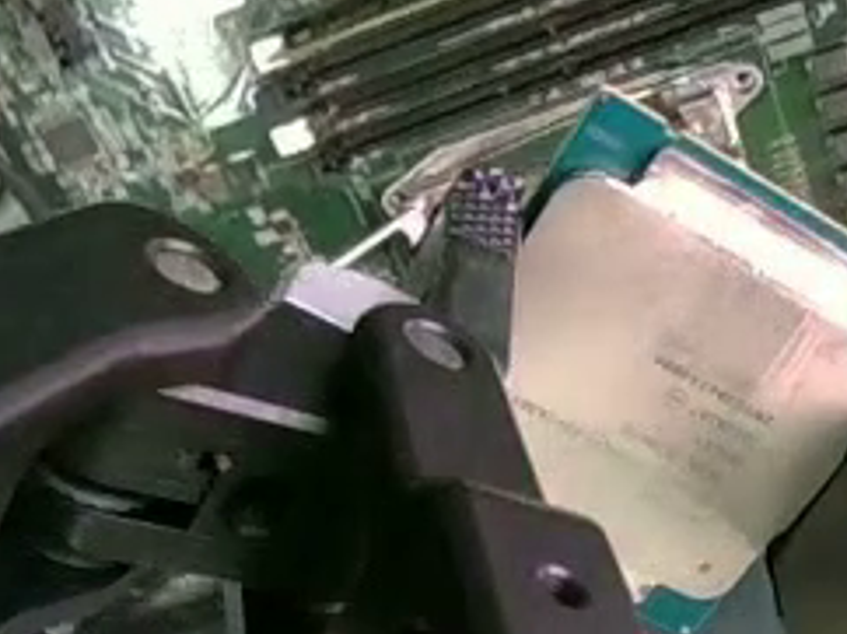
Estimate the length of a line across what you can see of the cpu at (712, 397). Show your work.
True size: about 3.9 cm
Endpoints: (515, 265), (829, 475)
Size in pixels = sqrt((829 - 515)^2 + (475 - 265)^2) = 378 px
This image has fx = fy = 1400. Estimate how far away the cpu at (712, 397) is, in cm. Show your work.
Depth = focal length * true size / size in pixels = 1400 * 3.9 / 378 = 14.4 cm
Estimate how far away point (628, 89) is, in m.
0.35
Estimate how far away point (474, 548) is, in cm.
8.6
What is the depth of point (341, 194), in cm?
36.6
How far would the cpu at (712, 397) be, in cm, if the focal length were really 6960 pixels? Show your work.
Depth = focal length * true size / size in pixels = 6960 * 3.9 / 378 = 71.8 cm
